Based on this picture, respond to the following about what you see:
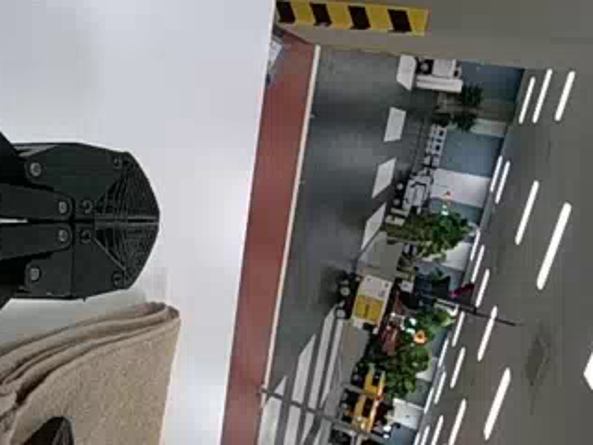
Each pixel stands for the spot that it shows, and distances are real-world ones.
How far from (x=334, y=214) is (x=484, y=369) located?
5.65m

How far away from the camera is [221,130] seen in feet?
1.42

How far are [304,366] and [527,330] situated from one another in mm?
3440

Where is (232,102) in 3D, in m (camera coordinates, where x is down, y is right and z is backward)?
(-0.131, -0.070, -0.438)

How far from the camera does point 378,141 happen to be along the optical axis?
6134 millimetres

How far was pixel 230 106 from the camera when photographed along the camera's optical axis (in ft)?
1.44

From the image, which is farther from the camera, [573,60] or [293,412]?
[293,412]

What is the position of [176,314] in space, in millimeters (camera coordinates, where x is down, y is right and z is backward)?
(84, -110, -366)

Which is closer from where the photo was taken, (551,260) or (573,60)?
(573,60)

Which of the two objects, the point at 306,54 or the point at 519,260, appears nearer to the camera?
the point at 306,54

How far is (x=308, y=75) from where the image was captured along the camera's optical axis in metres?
2.99

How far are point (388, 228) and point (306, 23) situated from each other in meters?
7.14

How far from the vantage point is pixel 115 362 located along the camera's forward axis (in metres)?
0.30

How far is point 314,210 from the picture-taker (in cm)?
385.4

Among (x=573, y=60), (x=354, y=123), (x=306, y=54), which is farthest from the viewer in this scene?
(x=354, y=123)

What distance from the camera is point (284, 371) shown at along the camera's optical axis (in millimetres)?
4220

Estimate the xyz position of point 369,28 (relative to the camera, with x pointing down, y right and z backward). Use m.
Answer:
(-0.902, 0.340, -1.862)

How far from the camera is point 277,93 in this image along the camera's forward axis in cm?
252.8

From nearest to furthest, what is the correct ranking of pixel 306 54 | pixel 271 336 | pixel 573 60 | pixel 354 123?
1. pixel 573 60
2. pixel 306 54
3. pixel 271 336
4. pixel 354 123

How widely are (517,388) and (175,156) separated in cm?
667.7

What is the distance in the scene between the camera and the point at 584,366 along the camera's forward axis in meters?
3.87

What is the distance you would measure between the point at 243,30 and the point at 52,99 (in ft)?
0.77

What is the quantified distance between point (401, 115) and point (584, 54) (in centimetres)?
581.1
